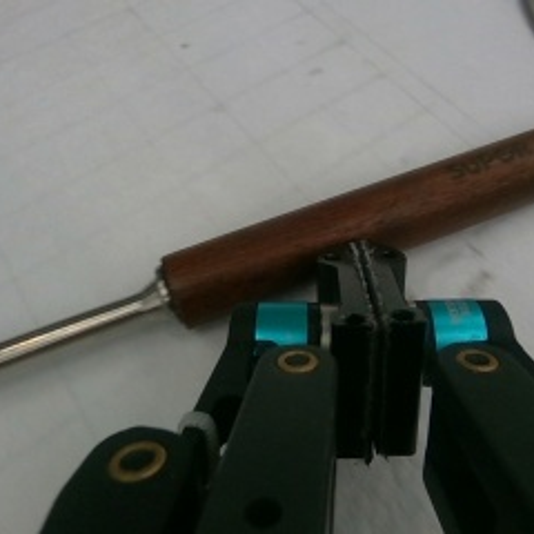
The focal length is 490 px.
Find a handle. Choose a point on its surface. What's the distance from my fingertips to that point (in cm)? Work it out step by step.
Where the fingertips would meet: at (344, 294), depth ~ 11.2 cm
Handle: at (479, 183), depth ~ 11.5 cm
Ahead = object depth - fingertip depth = 11.5 - 11.2 = 0.3 cm
Right of the fingertips ~ 3.2 cm
Down from the fingertips ~ -2.6 cm
Distance = sqrt(ahead**2 + right**2 + down**2) = sqrt(0.3**2 + 3.2**2 + (-2.6)**2) = 4.1 cm
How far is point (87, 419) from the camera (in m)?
0.100
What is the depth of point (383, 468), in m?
0.091
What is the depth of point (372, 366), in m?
0.073
